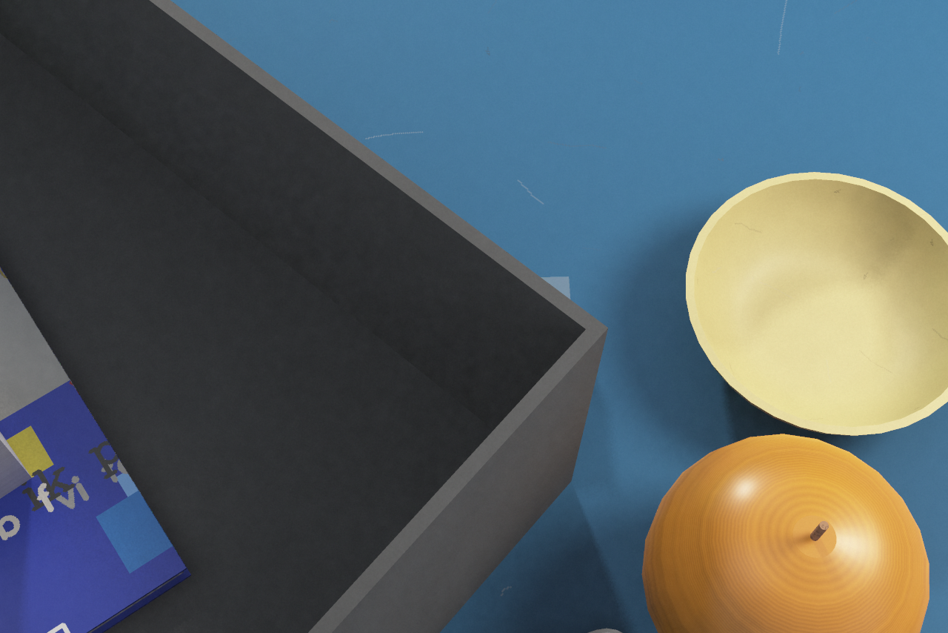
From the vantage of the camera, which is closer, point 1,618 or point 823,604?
point 823,604

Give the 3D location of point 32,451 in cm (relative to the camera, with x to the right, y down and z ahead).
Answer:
(-14.8, 4.5, 42.5)

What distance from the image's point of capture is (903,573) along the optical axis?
35.1 centimetres

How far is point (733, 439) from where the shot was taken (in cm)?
44.2

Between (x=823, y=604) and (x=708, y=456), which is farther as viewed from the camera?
(x=708, y=456)

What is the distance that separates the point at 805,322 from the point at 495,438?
187 mm

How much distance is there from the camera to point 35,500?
0.417 metres

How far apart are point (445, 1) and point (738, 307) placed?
18.2cm

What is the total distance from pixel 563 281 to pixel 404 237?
8.7 centimetres

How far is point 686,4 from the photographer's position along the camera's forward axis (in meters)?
0.529

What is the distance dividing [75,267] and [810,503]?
27.6 cm

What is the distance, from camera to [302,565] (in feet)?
1.370

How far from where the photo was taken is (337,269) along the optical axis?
43.3 centimetres

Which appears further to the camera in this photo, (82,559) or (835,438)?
(835,438)

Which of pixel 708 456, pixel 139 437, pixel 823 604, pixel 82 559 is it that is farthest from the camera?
pixel 139 437

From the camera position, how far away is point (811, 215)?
466 mm

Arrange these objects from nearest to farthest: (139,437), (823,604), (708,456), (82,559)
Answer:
(823,604) → (708,456) → (82,559) → (139,437)

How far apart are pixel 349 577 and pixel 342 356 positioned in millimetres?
80

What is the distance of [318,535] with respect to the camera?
0.422 meters

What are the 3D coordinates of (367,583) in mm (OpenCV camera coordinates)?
(-25, 63, 297)

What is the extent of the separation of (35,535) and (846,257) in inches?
11.87

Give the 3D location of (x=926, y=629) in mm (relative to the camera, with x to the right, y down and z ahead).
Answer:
(148, 102, 414)

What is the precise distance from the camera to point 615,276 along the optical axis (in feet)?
1.545
